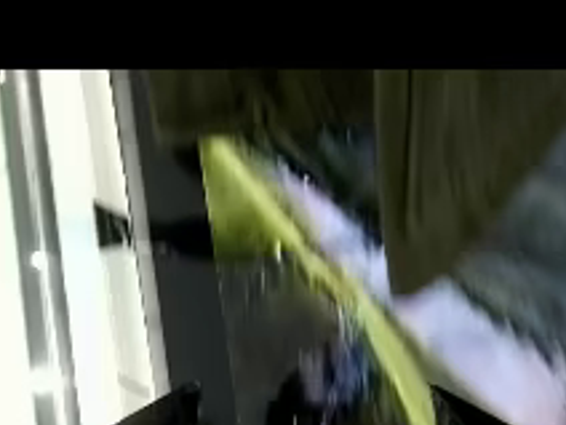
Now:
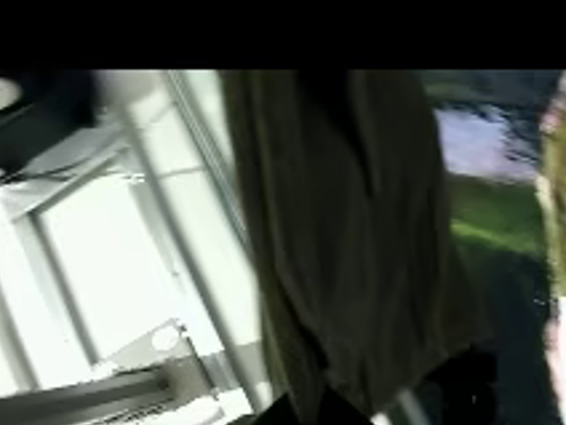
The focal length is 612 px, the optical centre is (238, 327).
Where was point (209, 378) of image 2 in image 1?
out of view
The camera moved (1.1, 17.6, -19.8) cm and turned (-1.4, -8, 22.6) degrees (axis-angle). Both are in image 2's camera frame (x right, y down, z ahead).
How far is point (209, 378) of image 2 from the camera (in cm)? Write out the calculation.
In image 1: out of view, so can't triangulate
Depth by eye ≈ 55.7 cm
